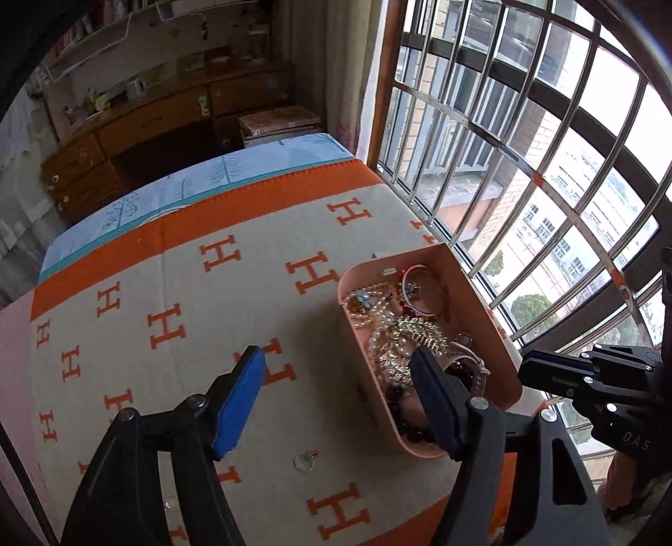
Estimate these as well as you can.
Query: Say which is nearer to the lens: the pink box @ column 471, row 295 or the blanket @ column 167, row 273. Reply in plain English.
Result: Pretty sure it's the pink box.
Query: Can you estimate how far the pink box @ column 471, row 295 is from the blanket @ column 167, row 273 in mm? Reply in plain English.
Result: roughly 337 millimetres
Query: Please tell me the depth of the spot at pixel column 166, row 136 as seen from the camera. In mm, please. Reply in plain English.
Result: I'd estimate 749 millimetres.
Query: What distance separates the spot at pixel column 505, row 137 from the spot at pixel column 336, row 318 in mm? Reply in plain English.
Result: approx 567 millimetres
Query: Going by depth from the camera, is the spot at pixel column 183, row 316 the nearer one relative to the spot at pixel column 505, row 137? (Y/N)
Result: Y
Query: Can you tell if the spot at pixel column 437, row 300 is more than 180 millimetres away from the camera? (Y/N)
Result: Y
